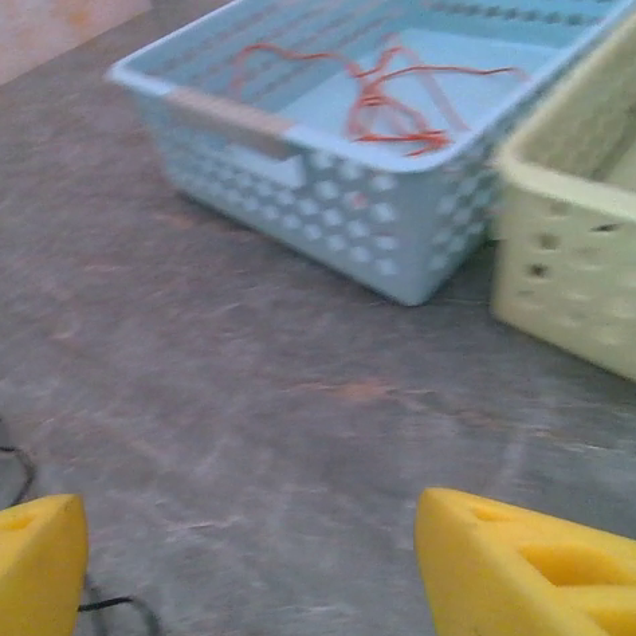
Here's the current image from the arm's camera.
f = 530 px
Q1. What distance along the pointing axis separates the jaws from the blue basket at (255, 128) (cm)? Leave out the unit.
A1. 15.9

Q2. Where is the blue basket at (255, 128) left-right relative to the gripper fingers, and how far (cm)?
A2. 0.3 to the right

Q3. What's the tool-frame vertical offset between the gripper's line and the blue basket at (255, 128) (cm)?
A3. 4.8 up

